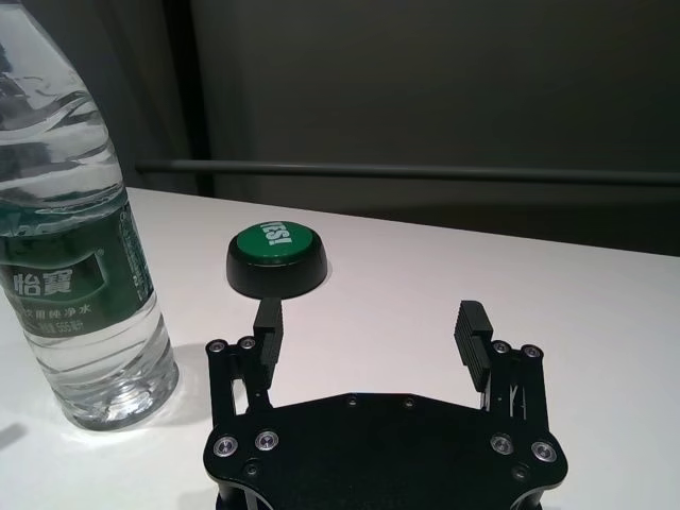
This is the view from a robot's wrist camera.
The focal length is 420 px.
Operator: I want to know how far the disc @ 277,258 is from the camera. Measure in millimeters. Just the number.
Robot: 320
Operator: Checking: how far is the surface at 595,340 from my camera right now in millimeters? Just the number.
Robot: 288
Operator: From the camera's point of view, is the surface at 303,128 or the surface at 37,453 farther away?
Robot: surface at 303,128
Operator: Is it the surface at 273,28 or the surface at 520,441 that's closer to the camera?
Robot: surface at 520,441
Operator: Given the surface at 258,115 and the surface at 361,461, return the one farther from the camera.
Robot: surface at 258,115
Operator: What is the distance between the disc @ 277,258 and the surface at 273,28, measured point to point in millimeters? Just the number.
Robot: 624
Operator: Find the distance between the surface at 303,128 and the surface at 595,340. Measure in millimeters. Just the number.
Robot: 702
Operator: how far the surface at 361,461 from the surface at 37,453
Measure in millimeters. Just the number.
Robot: 209
